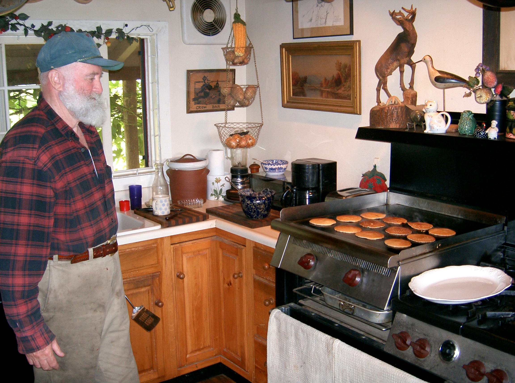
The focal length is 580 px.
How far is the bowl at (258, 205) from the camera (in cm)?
287.1
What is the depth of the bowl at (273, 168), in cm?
319.4
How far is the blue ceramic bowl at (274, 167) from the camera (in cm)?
319.4
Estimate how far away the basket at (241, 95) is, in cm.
325.0
